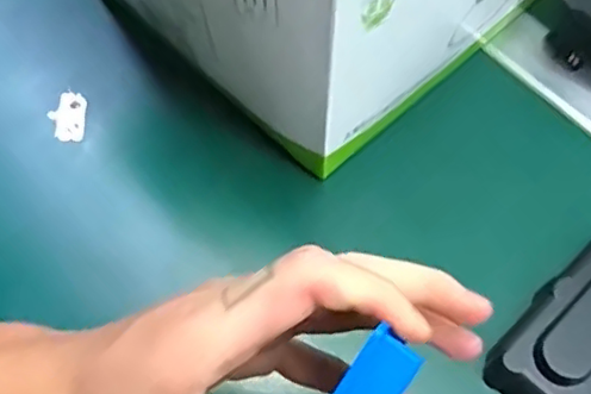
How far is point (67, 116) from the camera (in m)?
0.374
